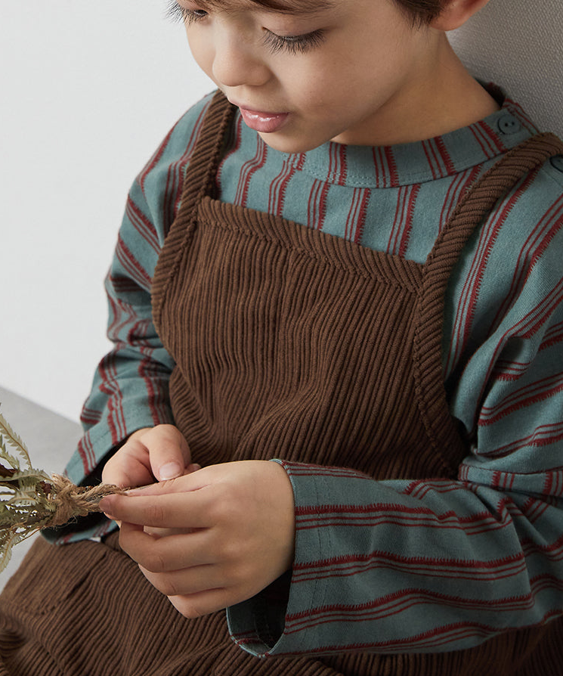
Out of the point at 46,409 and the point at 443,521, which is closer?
the point at 443,521

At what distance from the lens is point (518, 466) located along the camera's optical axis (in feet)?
2.12

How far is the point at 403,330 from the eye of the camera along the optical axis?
65 centimetres

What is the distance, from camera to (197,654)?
655mm

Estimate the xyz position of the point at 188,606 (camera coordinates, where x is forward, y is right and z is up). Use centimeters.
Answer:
(57, -6, -17)

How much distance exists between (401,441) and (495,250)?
16cm

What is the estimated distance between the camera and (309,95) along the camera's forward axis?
1.86 ft

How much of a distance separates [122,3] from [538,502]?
2.13ft

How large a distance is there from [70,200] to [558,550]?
71cm

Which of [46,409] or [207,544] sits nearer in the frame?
[207,544]

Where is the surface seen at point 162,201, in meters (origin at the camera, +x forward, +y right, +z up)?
(0.78, -0.10, 0.12)

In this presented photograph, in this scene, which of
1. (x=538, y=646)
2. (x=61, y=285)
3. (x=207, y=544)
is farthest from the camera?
(x=61, y=285)

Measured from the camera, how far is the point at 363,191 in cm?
68

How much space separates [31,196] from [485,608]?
759 millimetres

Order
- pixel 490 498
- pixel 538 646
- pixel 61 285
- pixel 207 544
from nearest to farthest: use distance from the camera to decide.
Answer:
pixel 207 544 < pixel 490 498 < pixel 538 646 < pixel 61 285

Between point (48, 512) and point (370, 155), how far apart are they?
34cm

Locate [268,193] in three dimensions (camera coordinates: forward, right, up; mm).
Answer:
(721, -10, 116)

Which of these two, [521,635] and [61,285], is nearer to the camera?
[521,635]

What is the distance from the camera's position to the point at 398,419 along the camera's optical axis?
67 cm

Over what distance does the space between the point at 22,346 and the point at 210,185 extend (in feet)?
2.05

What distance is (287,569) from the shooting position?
60 centimetres

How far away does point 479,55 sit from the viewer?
0.74 metres

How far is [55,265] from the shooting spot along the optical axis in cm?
116
